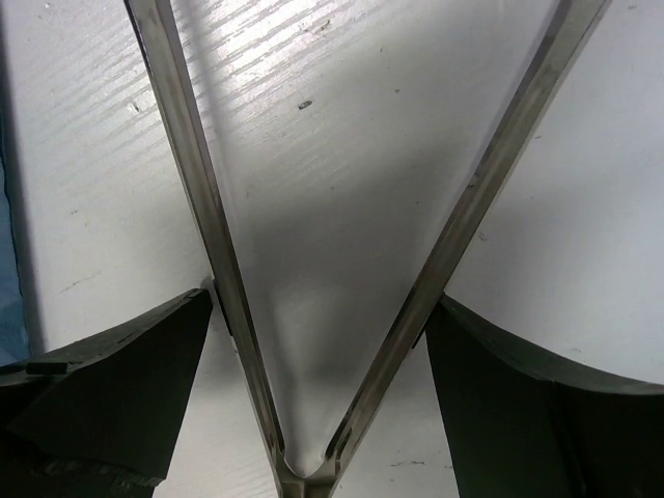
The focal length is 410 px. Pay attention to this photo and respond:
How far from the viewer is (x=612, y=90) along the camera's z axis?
12.2 centimetres

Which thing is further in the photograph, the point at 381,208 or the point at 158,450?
the point at 381,208

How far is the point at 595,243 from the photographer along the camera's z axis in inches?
5.61

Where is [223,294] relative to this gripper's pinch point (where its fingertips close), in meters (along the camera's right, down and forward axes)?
(-0.034, -0.002, 0.000)

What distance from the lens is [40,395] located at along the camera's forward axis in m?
0.065

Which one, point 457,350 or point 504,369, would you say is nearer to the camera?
point 504,369

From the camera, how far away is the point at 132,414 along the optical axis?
0.094 meters

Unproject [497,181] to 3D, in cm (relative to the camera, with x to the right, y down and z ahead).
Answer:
(5.4, -2.4, 13.3)

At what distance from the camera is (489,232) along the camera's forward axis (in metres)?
0.141

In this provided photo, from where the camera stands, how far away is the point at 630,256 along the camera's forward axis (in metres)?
0.145

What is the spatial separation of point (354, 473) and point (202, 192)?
0.479ft

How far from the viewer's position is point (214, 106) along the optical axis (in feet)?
0.406

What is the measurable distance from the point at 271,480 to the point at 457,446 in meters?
0.116

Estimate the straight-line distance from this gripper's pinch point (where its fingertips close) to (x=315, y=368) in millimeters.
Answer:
33

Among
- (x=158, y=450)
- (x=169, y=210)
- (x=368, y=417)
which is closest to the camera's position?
(x=158, y=450)

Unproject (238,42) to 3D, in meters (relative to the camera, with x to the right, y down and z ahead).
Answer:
(-0.027, -0.062, 0.116)

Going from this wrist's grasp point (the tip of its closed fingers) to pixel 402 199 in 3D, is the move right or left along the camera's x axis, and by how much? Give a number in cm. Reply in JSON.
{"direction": "right", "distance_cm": 3.0}

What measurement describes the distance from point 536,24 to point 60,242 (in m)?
0.168

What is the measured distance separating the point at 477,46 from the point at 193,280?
12.1 cm

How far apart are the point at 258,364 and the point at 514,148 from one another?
0.122 meters

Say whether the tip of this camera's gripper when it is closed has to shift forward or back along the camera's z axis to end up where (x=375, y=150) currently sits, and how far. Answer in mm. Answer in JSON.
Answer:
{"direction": "back", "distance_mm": 20}

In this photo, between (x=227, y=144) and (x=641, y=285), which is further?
(x=641, y=285)

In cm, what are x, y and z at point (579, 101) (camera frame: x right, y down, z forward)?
(7.6, -4.7, 12.4)

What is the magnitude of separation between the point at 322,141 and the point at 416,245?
0.048 m

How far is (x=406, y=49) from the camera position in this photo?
0.118 metres

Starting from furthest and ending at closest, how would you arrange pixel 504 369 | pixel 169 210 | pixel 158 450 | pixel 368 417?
pixel 368 417
pixel 169 210
pixel 158 450
pixel 504 369

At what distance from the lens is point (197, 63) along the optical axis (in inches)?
4.67
